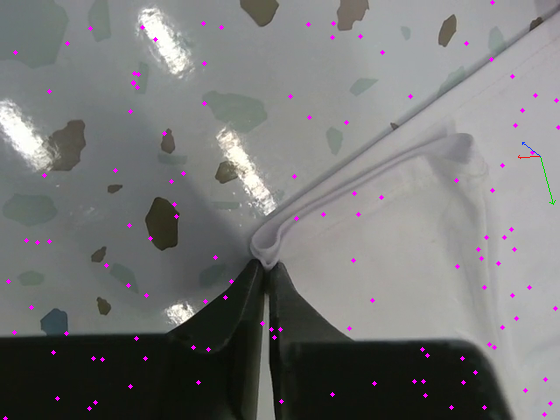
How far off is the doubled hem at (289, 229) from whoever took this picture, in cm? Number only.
15.1
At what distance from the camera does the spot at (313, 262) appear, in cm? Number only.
16.3
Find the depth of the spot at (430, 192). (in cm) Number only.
17.2
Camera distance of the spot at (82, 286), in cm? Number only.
12.8
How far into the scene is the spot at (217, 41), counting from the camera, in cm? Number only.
12.2
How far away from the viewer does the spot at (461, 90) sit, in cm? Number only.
16.4
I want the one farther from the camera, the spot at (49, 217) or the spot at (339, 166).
spot at (339, 166)
